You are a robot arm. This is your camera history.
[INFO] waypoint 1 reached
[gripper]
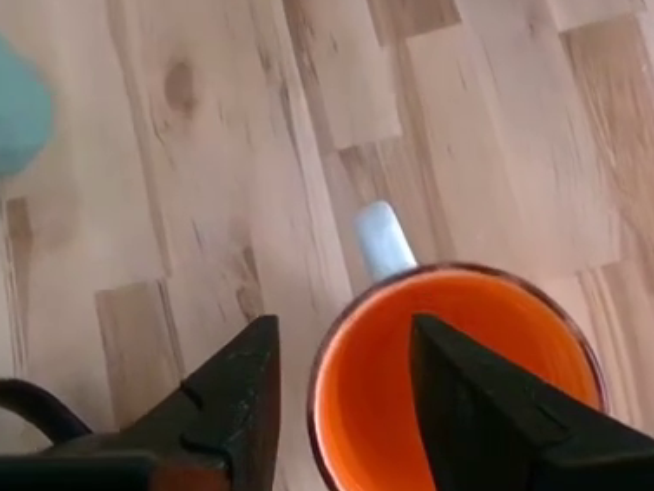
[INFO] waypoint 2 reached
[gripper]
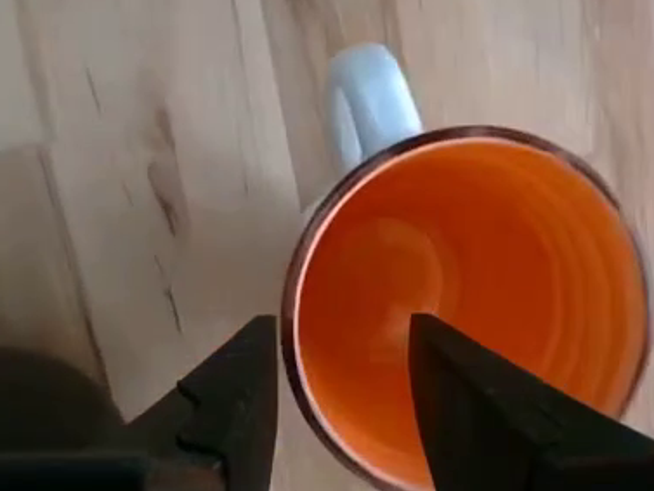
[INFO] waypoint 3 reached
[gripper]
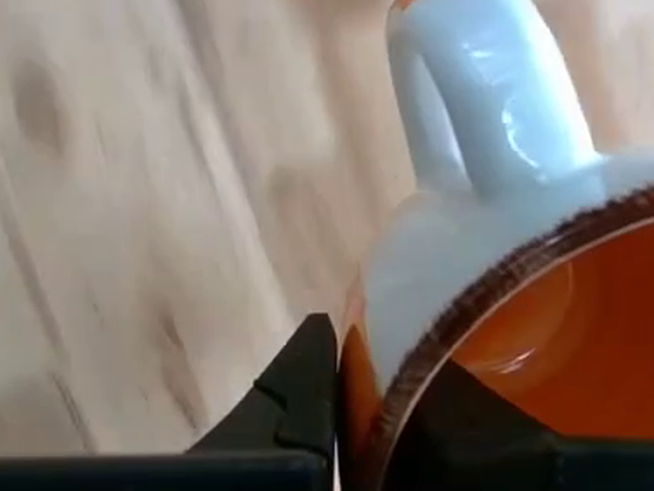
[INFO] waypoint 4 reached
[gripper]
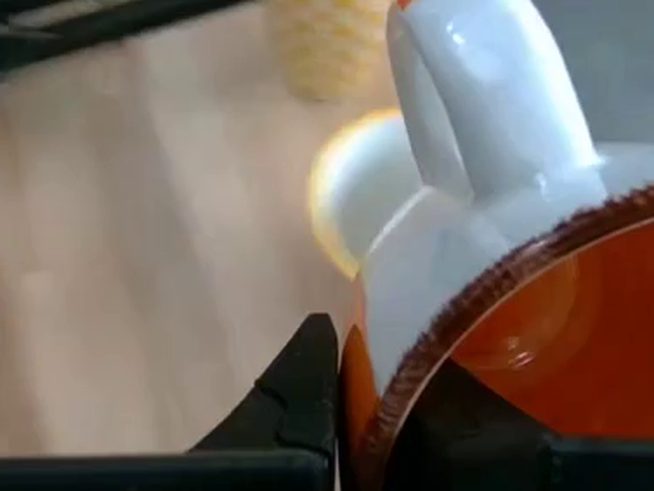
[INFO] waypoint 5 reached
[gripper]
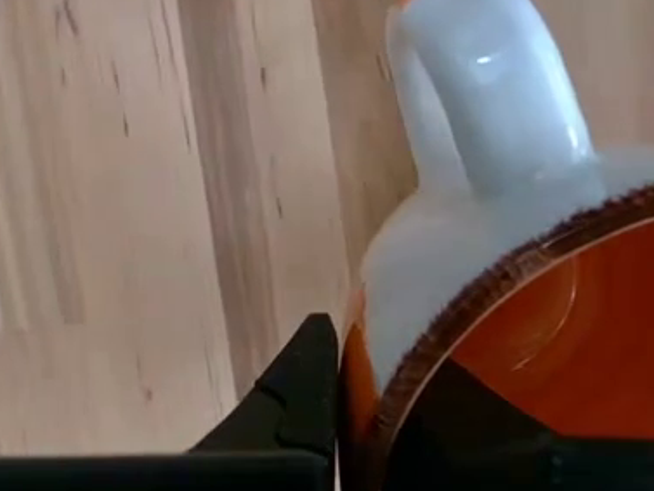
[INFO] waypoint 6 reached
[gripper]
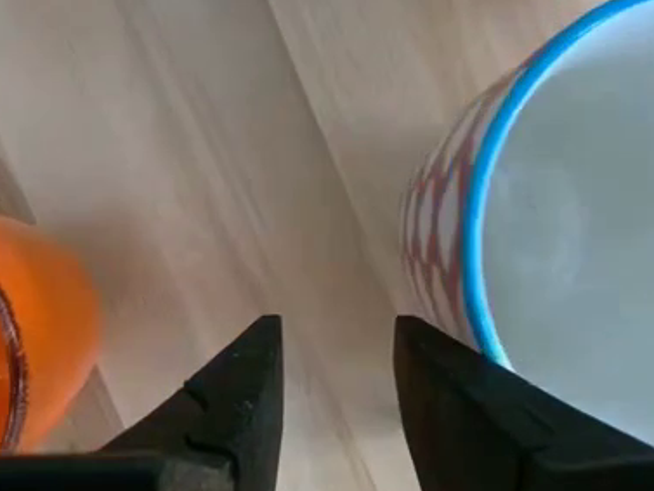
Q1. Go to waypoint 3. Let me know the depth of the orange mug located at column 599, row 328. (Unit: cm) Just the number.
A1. 13.1

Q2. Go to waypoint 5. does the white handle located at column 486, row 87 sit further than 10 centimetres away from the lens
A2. Nope.

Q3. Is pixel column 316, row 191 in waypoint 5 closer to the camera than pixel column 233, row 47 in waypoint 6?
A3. Yep.

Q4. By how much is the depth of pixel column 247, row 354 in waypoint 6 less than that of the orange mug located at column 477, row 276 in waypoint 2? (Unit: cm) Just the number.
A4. 11.8

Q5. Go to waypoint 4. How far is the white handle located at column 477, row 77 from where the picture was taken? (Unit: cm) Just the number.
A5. 7.7

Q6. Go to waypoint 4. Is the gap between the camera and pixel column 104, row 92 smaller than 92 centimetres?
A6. Yep.

